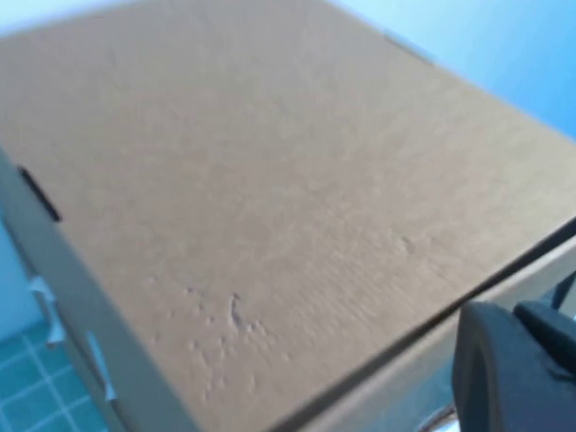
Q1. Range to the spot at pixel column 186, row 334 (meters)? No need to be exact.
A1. 0.26 meters.

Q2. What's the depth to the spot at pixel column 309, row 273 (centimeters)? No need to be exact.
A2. 29 centimeters.

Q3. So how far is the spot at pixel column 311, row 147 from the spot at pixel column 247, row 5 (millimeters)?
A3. 195 millimeters.

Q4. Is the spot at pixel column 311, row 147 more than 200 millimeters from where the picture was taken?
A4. Yes.

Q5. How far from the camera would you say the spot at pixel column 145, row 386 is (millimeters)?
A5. 282 millimeters.

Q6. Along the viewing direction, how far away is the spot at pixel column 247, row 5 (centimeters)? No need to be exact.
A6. 49 centimeters.

